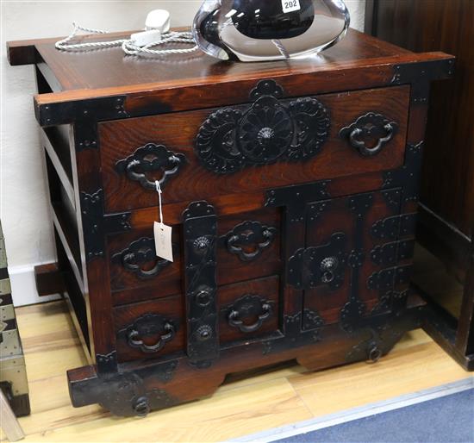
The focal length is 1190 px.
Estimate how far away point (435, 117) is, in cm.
260.0
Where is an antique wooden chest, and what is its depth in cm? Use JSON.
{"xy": [229, 209], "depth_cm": 235.6}
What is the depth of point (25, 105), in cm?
271.6
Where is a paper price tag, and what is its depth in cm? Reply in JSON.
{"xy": [163, 241], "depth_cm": 231.1}
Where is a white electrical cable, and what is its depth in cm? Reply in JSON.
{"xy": [127, 43], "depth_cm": 247.9}
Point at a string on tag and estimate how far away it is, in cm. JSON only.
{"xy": [160, 204], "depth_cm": 229.0}
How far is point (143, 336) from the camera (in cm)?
241.2
